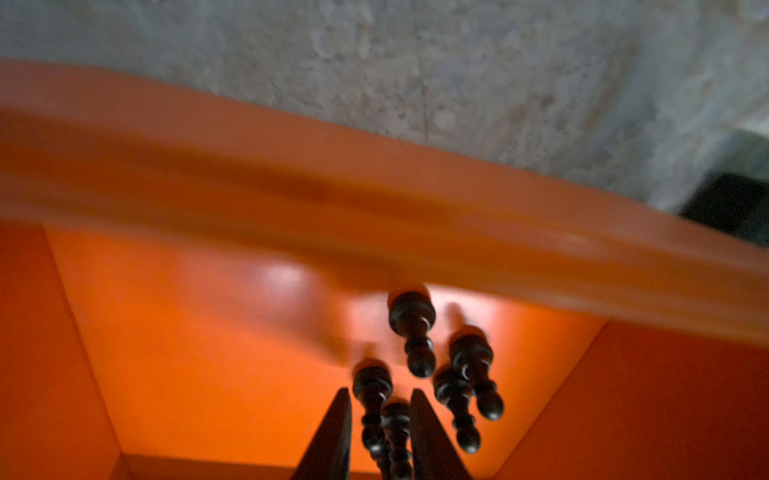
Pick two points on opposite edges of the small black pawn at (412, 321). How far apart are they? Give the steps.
True span ≈ 2.3 cm
Endpoints: (412, 291), (412, 373)
Apparent span = 373 - 291 = 82 px
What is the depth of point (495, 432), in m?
0.124
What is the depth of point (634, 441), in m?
0.083
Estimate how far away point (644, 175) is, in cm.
7.9
